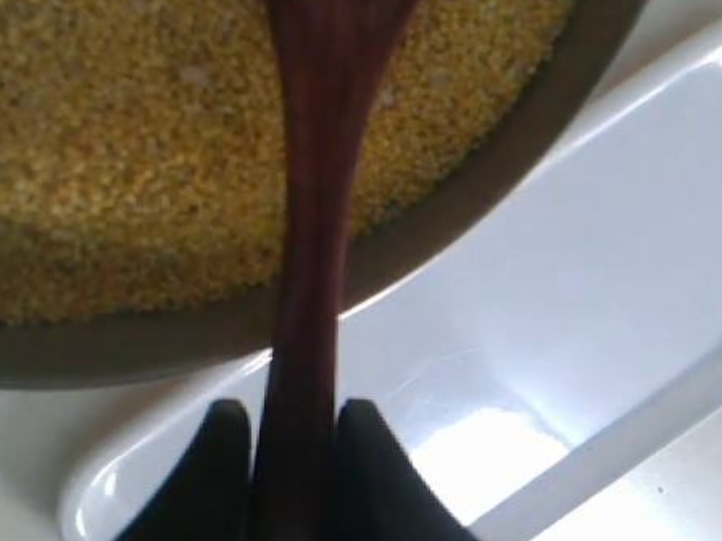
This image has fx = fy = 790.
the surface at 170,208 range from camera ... 11.8 centimeters.
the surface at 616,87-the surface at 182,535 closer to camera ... The surface at 182,535.
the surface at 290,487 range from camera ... 10.3 centimeters.
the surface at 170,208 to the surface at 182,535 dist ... 5.3 centimeters.
